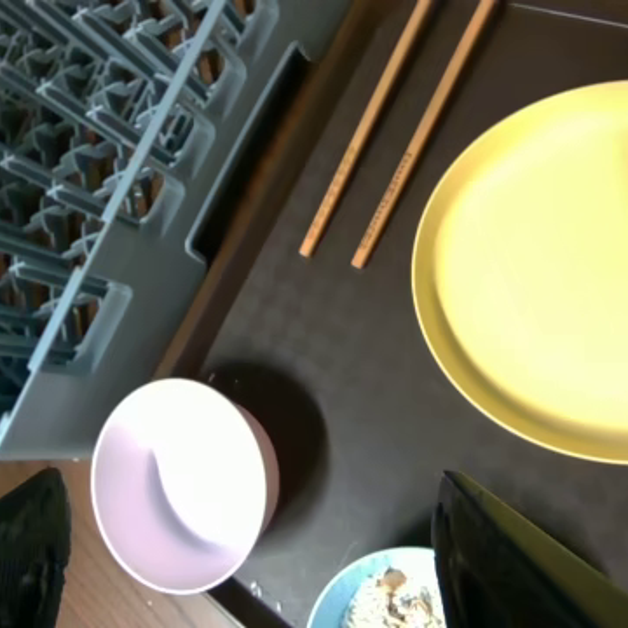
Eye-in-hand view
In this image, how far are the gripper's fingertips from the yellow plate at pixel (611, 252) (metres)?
0.268 meters
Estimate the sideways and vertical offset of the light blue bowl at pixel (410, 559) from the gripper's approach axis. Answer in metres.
0.082 meters to the right, then 0.158 meters down
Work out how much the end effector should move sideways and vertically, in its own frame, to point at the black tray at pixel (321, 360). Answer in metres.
0.045 meters to the right, then 0.098 meters down
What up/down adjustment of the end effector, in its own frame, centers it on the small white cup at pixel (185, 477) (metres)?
0.180 meters down
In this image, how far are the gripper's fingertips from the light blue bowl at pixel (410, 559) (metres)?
0.222 meters
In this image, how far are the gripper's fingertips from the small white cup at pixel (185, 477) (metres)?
0.286 meters
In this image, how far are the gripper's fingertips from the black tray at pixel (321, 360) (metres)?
0.253 meters
